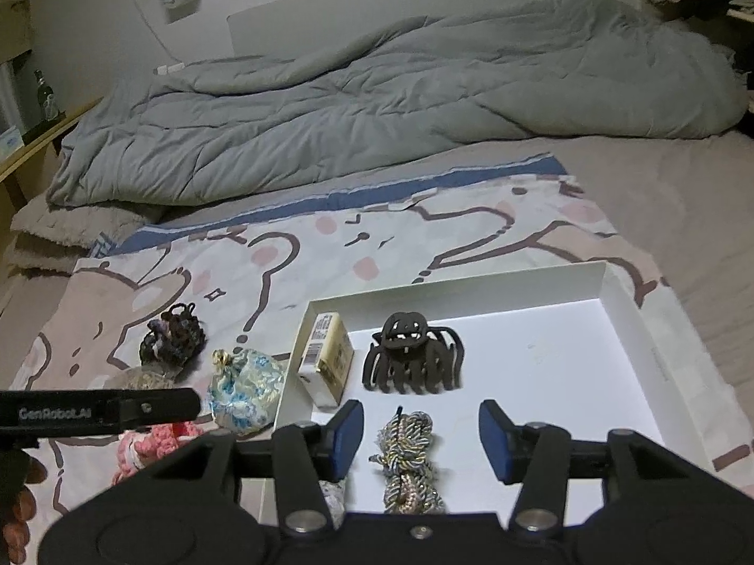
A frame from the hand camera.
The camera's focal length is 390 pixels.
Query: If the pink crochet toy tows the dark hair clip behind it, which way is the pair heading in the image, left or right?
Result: Left
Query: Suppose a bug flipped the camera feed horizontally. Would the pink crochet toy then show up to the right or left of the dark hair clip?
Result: Right
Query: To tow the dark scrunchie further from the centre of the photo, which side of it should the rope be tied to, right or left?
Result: Left
